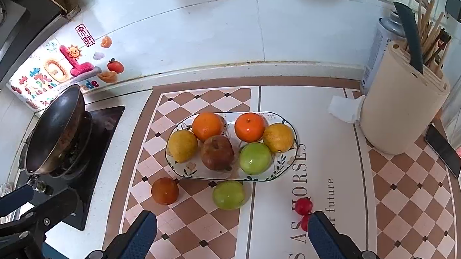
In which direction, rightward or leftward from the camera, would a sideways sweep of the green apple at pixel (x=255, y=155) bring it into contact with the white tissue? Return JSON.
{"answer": "rightward"}
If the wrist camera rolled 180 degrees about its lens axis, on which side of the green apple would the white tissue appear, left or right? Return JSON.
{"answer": "left"}
